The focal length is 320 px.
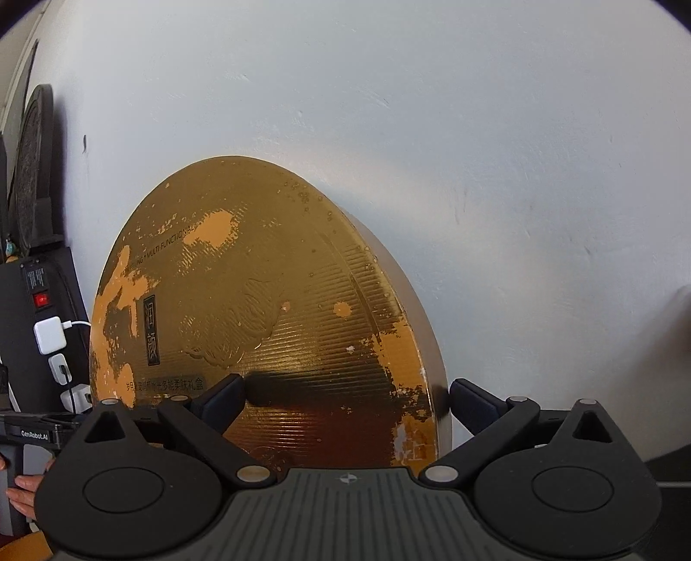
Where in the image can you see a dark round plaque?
[35,173]

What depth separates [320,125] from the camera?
0.713 feet

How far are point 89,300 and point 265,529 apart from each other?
583mm

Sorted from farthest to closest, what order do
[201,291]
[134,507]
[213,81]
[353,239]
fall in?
[213,81] > [201,291] > [353,239] > [134,507]

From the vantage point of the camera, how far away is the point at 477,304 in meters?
0.21

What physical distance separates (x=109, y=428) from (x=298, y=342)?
0.242 feet

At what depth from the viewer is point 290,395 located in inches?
4.70

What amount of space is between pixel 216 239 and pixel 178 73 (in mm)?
272

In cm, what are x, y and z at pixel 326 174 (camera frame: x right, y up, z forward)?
(-1.3, 9.5, 22.5)

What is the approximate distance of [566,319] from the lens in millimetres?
185

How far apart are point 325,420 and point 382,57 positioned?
0.24 meters

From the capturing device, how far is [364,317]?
10.7cm

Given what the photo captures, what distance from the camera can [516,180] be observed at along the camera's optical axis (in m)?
0.18

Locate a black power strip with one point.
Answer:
(41, 300)

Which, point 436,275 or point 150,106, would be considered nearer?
point 436,275

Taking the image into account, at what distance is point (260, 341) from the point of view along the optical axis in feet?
0.42

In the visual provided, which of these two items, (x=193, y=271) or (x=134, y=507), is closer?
(x=134, y=507)

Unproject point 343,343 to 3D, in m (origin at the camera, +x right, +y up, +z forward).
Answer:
(0.000, -0.014, 0.110)

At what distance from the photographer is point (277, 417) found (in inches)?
4.79

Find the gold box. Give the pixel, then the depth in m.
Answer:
[268, 302], 0.126 m
